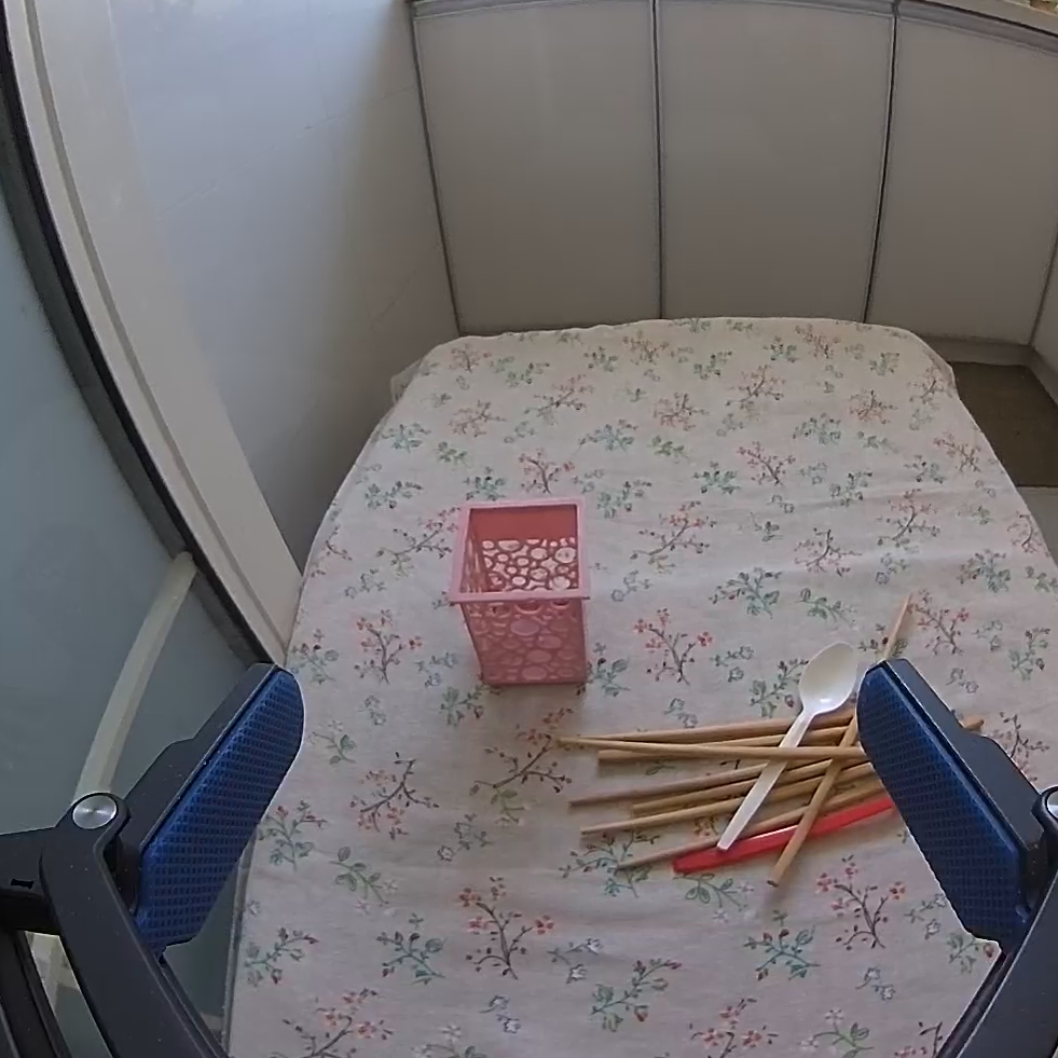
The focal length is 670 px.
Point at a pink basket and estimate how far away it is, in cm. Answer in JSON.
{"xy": [505, 626], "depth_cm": 37.7}
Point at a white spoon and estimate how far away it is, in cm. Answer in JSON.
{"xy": [828, 679], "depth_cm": 40.0}
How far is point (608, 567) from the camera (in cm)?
50.2
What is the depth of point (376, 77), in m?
0.813
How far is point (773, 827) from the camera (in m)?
0.335
